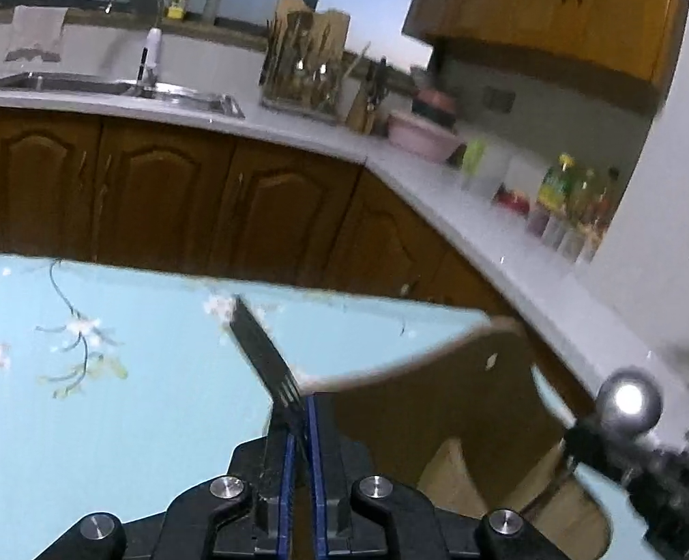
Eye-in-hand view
* **pixel (164, 56) vs pixel (599, 228) farther:** pixel (164, 56)
* **pixel (331, 438) camera depth (millimeters):** 96
* **distance from camera to pixel (31, 269) (millimeters):** 331
